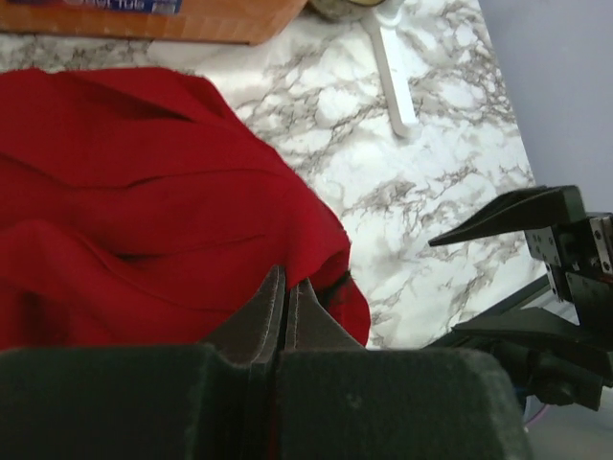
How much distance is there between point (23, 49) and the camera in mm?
321

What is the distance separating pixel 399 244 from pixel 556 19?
0.503 metres

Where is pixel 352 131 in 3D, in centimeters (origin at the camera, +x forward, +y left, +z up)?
(48.4, -5.7, 13.3)

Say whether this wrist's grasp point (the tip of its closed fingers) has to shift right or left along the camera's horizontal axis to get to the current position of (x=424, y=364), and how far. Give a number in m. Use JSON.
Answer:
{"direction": "right", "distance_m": 0.017}

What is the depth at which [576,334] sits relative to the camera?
0.836ft

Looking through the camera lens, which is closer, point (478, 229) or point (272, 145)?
point (478, 229)

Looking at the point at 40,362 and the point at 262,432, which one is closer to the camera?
the point at 40,362

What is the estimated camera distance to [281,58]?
1.469ft

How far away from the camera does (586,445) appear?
24.38 inches

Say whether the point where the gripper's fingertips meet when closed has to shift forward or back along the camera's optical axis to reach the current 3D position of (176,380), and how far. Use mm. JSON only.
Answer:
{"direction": "back", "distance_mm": 115}

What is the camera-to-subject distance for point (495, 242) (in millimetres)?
591

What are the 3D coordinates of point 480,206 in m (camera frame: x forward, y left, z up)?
(0.585, -0.269, 0.044)

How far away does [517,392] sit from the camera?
1.645 feet

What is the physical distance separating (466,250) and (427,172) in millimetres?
131

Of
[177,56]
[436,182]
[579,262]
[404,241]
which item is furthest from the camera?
[436,182]

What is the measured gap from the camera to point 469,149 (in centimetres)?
59.4

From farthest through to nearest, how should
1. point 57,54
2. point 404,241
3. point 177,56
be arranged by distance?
point 404,241 > point 177,56 > point 57,54

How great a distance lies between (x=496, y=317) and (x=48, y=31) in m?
0.450

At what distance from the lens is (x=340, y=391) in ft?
0.103

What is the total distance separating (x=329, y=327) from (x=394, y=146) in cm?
46.4

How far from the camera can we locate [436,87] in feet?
1.898

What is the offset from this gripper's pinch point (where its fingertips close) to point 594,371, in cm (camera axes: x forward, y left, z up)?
(8.9, -19.0, -6.9)

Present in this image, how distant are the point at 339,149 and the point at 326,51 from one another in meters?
0.132

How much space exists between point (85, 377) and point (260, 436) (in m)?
0.042

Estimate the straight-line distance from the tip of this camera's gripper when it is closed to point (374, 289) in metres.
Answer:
0.330

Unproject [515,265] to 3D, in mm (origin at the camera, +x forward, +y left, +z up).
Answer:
(606, -336, -51)

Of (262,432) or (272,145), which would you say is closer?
(262,432)
